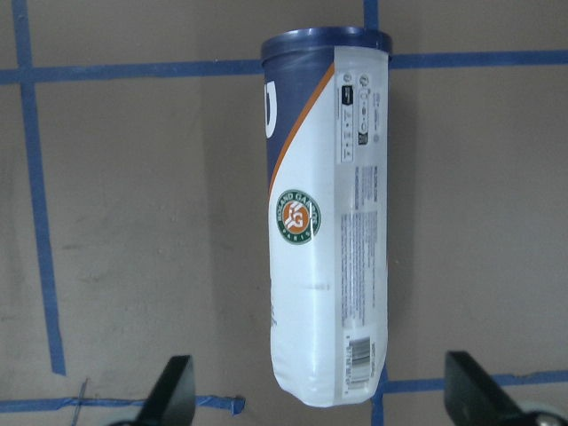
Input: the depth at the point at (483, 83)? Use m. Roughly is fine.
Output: Approximately 0.29 metres.
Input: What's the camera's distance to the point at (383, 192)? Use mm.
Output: Depth: 239 millimetres.
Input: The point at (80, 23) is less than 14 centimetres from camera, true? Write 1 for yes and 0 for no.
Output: 0
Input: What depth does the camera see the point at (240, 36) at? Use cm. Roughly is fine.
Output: About 28 centimetres from the camera.
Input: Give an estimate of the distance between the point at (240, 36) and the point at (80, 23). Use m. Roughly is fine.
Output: Around 0.11 metres.
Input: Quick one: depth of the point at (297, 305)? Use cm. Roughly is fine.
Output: It's about 24 centimetres away.
